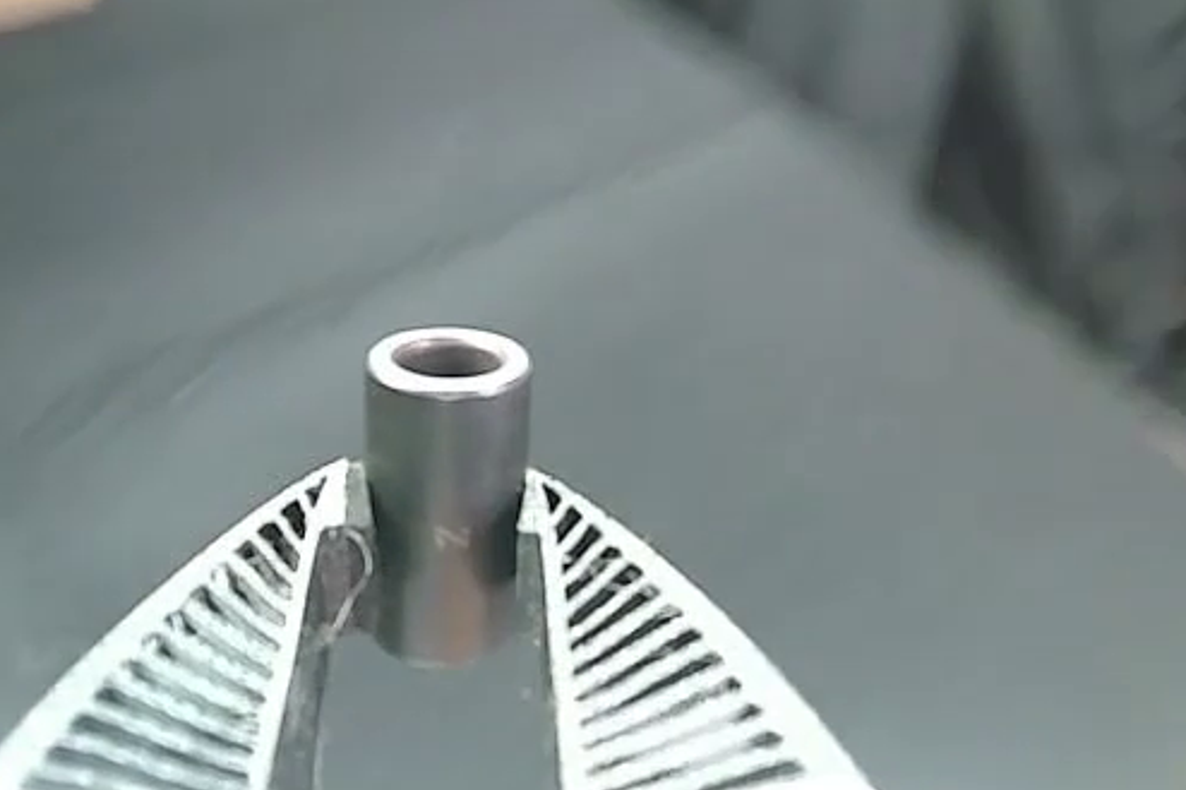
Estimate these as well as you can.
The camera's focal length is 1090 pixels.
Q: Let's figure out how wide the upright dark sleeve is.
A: roughly 1.8 cm
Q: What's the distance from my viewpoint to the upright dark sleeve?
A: roughly 12.2 cm
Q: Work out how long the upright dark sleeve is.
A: roughly 4.1 cm
